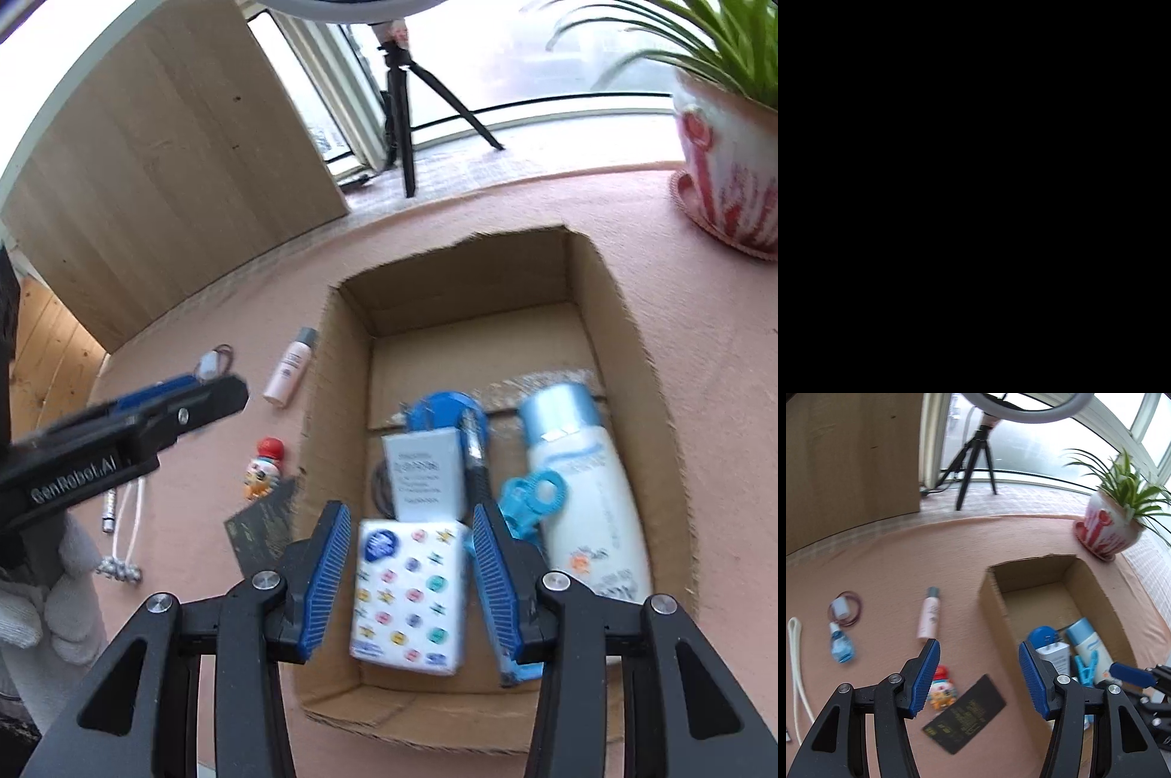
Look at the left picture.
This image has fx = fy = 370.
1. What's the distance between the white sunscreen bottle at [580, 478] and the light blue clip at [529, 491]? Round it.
About 1 inch.
